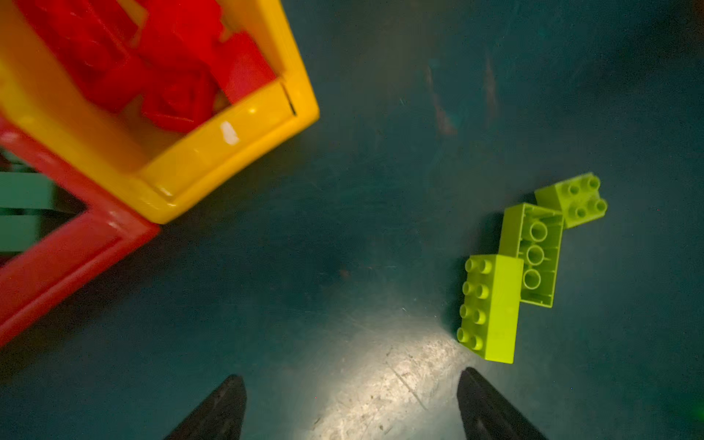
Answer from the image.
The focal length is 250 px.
Question: Need the camera-distance difference: pixel (x=92, y=329) minus pixel (x=93, y=58). Tell me briefly.
Answer: Subtracting the depth of pixel (x=93, y=58) from that of pixel (x=92, y=329) gives 27mm.

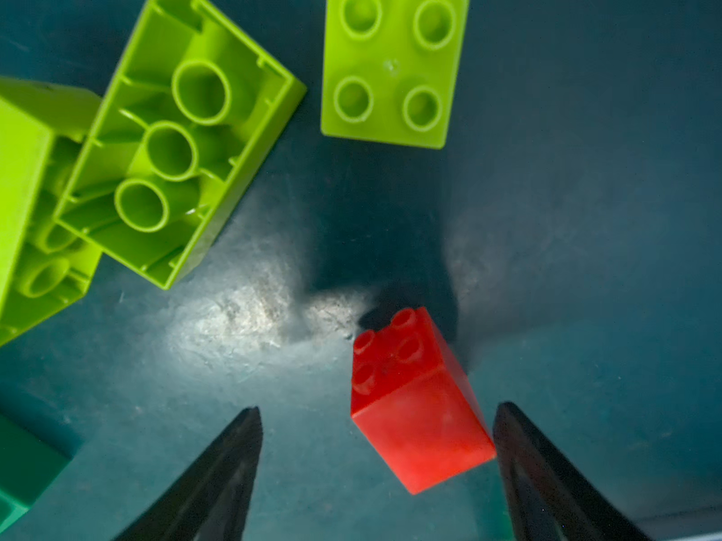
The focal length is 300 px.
Question: Need the camera-distance difference: pixel (x=546, y=406) minus pixel (x=39, y=110). Tell me briefly.
Answer: Subtracting the depth of pixel (x=39, y=110) from that of pixel (x=546, y=406) gives 68mm.

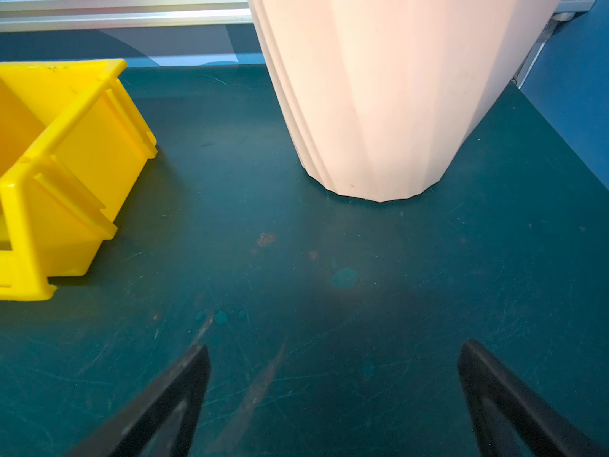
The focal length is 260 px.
Question: Need the camera-distance difference: pixel (x=601, y=39) minus pixel (x=603, y=187). Tell me briefly.
Answer: Subtracting the depth of pixel (x=603, y=187) from that of pixel (x=601, y=39) gives 37mm.

